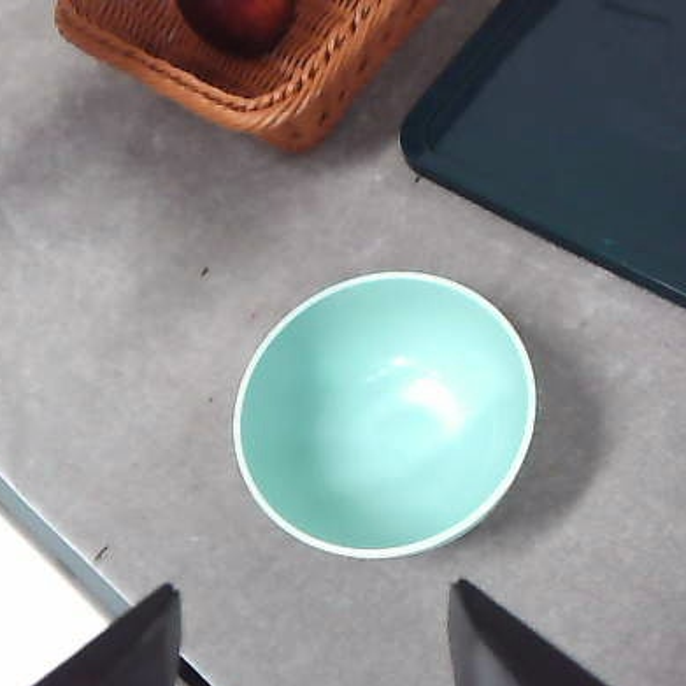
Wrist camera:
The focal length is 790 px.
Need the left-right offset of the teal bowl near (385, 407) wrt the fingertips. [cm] 3.4 cm right
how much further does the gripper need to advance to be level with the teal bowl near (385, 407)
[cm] around 23.7 cm
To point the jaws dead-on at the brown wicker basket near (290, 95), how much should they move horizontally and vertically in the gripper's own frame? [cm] 1.0 cm left and 7.9 cm up
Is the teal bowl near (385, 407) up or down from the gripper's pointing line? down
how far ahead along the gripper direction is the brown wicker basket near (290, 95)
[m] around 0.301 m
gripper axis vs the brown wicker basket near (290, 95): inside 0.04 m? no
